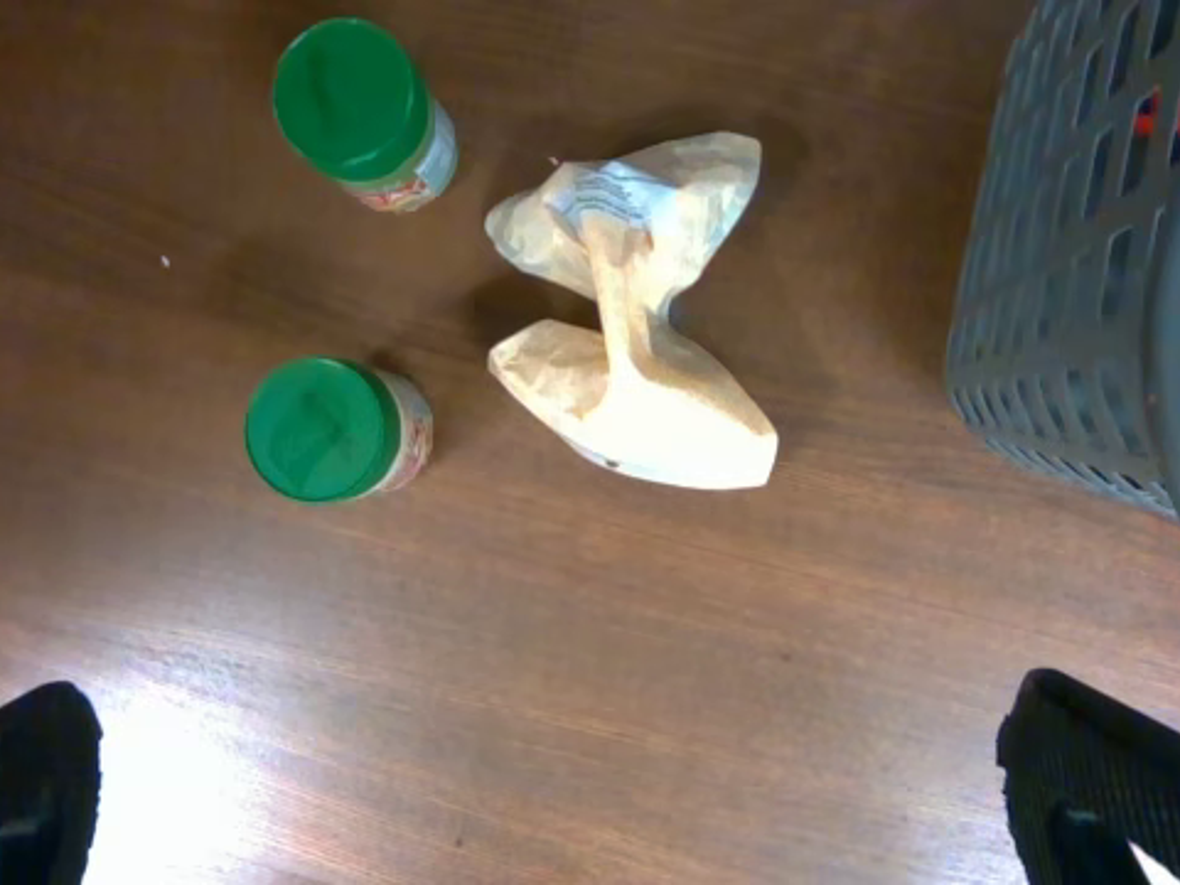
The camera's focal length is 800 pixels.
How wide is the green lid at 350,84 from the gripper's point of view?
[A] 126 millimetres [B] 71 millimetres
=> B
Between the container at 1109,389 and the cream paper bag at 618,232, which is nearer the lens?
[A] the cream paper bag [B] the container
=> B
